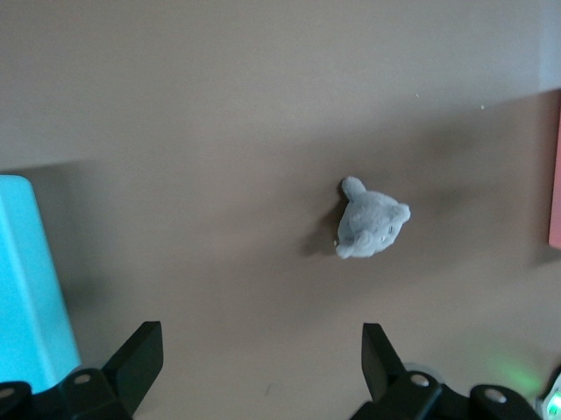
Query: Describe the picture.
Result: A small pale blue-grey plush toy lies on a plain light surface between a bright blue object at the left edge and a pink one at the right edge, with black gripper fingers at the bottom.
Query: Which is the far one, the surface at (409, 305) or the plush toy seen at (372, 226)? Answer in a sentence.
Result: Of the surface at (409, 305) and the plush toy seen at (372, 226), the more remote from the camera is the surface at (409, 305).
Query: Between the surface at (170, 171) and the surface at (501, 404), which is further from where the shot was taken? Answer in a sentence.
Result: Depth comparison of the surface at (501, 404) and the surface at (170, 171): the farther is the surface at (170, 171).
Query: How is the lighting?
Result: The lighting is dim and uneven, with soft shadows and a faint green glow at the lower right.
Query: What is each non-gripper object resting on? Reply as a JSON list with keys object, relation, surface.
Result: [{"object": "pale blue-grey plush toy", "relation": "on", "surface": "plain light surface"}, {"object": "bright blue object", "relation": "on", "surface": "plain light surface"}, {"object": "pink object", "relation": "on", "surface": "plain light surface"}]
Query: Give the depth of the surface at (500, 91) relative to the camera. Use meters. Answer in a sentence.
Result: The surface at (500, 91) sits 0.558 m from the camera.
